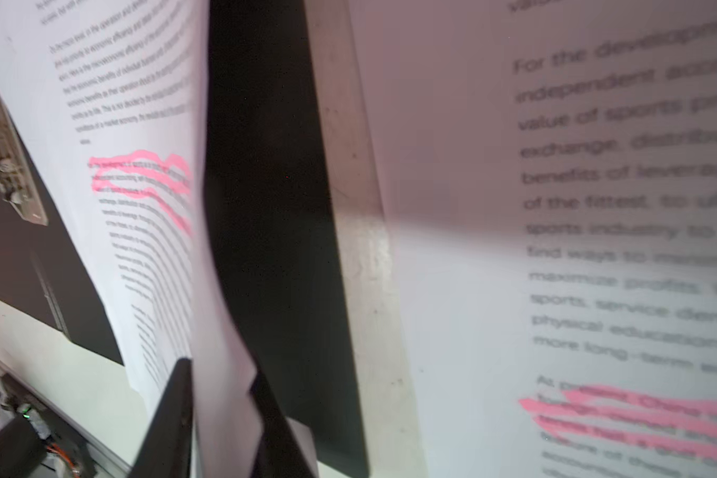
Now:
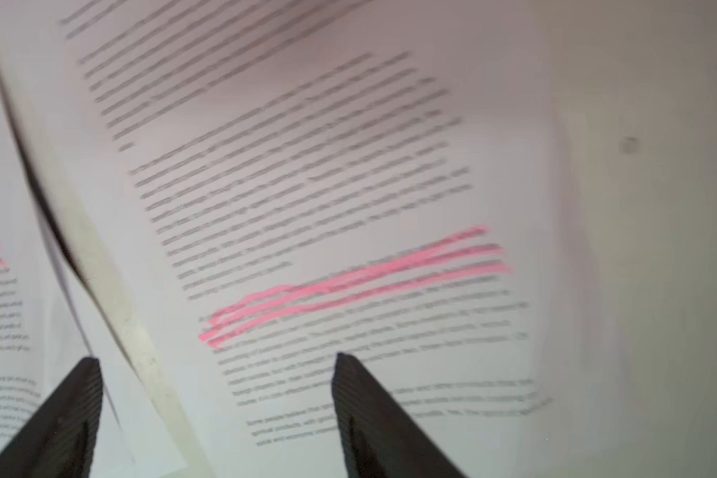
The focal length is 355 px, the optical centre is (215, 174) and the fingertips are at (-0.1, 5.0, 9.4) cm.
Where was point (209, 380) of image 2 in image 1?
[511, 473]
